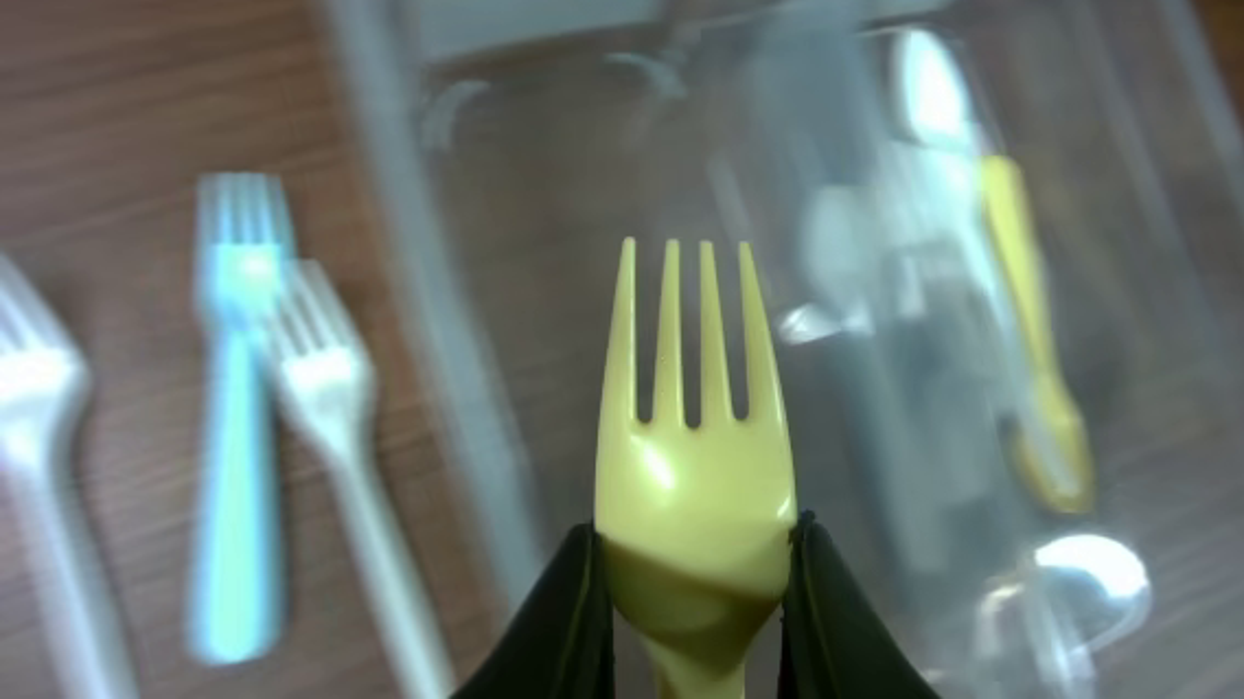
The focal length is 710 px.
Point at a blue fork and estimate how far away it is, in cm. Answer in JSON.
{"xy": [246, 226], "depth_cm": 24.6}
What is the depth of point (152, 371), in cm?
23.5
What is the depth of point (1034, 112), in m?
0.348
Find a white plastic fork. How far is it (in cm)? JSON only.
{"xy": [47, 382], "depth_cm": 22.3}
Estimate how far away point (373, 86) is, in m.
0.268
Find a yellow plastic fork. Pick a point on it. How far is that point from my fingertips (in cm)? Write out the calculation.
Where the fingertips would meet: at (695, 558), depth: about 9.5 cm
Yellow plastic fork: at (693, 483), depth: about 9.2 cm
Ahead = object depth - fingertip depth = 9.2 - 9.5 = -0.3 cm
Right of the fingertips: about 0.0 cm
Down from the fingertips: about -1.1 cm
Distance = sqrt(ahead^2 + right^2 + down^2) = sqrt((-0.3)^2 + 0.0^2 + (-1.1)^2) = 1.1 cm
